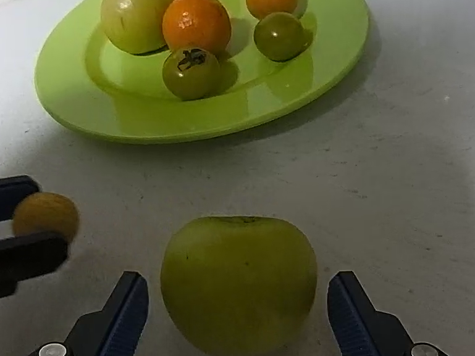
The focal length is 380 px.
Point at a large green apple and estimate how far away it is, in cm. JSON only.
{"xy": [237, 279], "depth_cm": 10.1}
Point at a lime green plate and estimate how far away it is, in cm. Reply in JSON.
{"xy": [103, 92], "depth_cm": 20.8}
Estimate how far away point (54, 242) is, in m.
0.121
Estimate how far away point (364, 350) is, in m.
0.081
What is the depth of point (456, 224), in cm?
14.6
